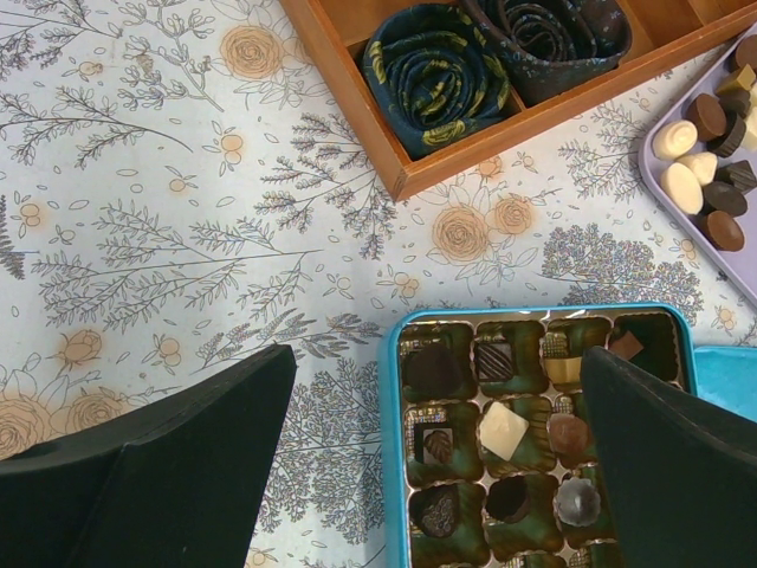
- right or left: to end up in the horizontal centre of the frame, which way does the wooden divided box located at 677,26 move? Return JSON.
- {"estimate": "left"}
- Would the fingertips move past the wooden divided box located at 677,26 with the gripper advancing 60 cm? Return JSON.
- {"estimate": true}
